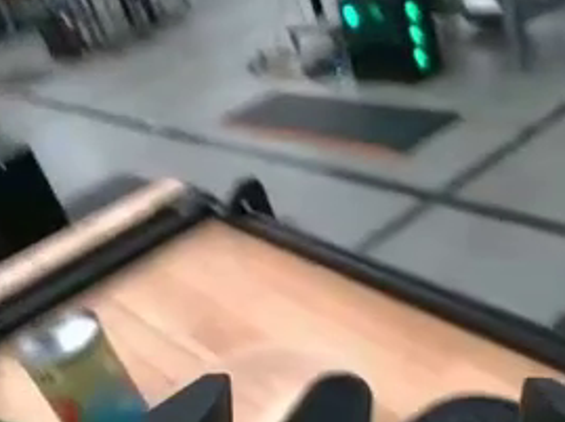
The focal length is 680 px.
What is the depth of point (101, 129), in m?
4.249
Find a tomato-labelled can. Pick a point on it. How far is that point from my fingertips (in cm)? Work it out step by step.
Where the fingertips would meet: pixel (379, 401), depth ≈ 10.9 cm
Tomato-labelled can: pixel (68, 355), depth ≈ 50.2 cm
Ahead = object depth − fingertip depth = 50.2 − 10.9 = 39.3 cm
Right of the fingertips ≈ -19.2 cm
Down from the fingertips ≈ 3.4 cm
Total distance = √(ahead² + right² + down²) = √(39.3² + (-19.2)² + 3.4²) = 43.9 cm
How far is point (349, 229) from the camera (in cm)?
251.0
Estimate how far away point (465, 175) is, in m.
2.654
